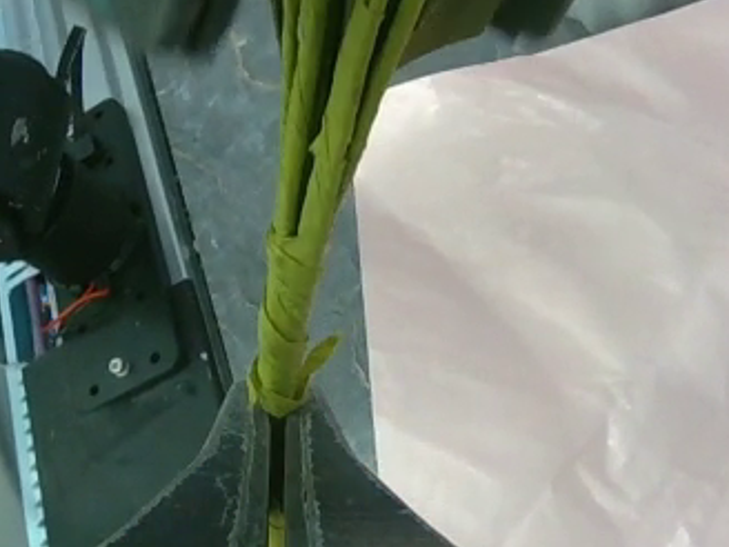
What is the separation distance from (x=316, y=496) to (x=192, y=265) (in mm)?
390

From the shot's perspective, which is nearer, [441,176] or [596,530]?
[596,530]

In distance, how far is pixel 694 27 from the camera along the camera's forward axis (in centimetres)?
37.4

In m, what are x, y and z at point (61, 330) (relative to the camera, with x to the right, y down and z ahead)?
(-0.174, 0.033, 0.486)

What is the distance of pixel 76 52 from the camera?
53.1 centimetres

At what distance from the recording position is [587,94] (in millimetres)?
387

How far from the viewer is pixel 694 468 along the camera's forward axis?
0.34m

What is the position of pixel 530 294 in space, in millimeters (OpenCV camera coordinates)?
(71, 9, 380)

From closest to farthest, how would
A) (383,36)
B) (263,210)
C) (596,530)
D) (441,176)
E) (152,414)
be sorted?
(383,36) < (596,530) < (441,176) < (152,414) < (263,210)

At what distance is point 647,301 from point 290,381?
0.28 m

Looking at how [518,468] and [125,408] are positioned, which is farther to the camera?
[125,408]

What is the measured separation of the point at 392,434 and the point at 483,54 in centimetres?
20.5

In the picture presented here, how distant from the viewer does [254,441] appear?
0.11m

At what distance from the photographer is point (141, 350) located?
0.46m

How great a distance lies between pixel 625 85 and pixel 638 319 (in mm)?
101

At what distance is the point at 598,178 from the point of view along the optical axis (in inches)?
14.95

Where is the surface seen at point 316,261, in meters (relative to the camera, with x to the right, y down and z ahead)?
(-0.006, -0.001, 0.108)

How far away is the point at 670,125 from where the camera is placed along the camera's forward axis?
374mm

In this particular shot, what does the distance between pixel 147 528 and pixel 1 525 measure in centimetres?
42.7

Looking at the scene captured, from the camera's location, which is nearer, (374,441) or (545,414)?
(545,414)

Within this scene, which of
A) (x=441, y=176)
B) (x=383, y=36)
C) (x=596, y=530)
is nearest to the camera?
(x=383, y=36)

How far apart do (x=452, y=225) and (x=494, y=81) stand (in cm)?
6.8

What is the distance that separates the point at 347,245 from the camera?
44.3 cm
